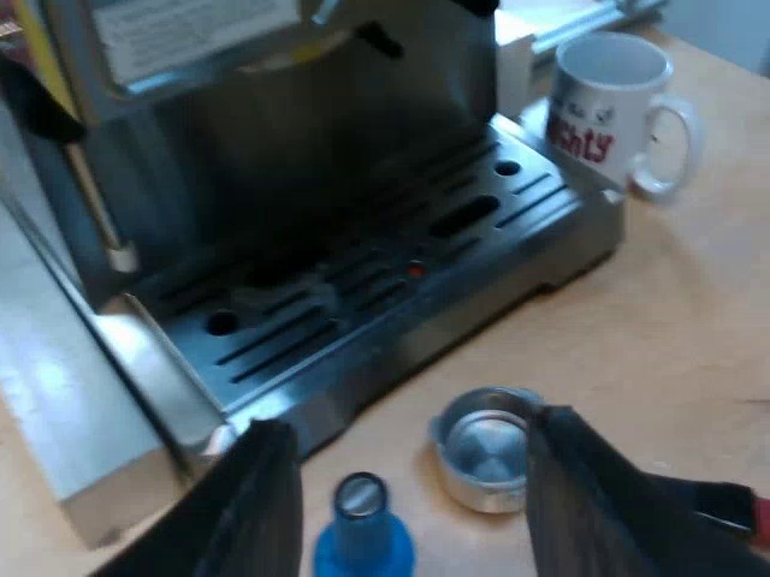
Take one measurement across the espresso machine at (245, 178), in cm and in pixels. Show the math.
True size ≈ 32.6 cm
Edge pixels: (63, 291), (494, 25)
Size in the image = √((494 − 63)² + (291 − 25)²) = 506 px
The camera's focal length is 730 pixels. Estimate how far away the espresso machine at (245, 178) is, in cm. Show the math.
Depth = focal length × true size / size in the image = 730 × 32.6 / 506 = 47.0 cm
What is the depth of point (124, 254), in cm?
39.6
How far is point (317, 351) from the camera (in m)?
0.391
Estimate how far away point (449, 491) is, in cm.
38.5
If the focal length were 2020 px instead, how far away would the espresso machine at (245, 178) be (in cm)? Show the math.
Depth = focal length × true size / size in the image = 2020 × 32.6 / 506 = 130.1 cm
